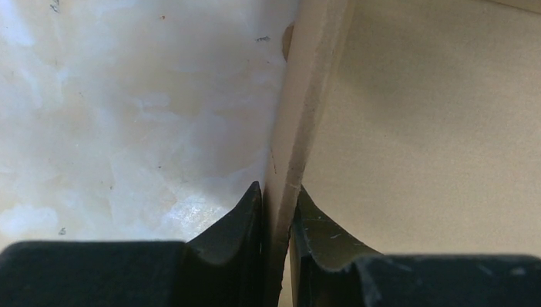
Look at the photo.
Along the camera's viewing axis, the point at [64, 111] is 14.4 centimetres out.
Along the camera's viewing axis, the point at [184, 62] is 14.3 centimetres out.
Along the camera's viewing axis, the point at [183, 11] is 13.7 centimetres out.
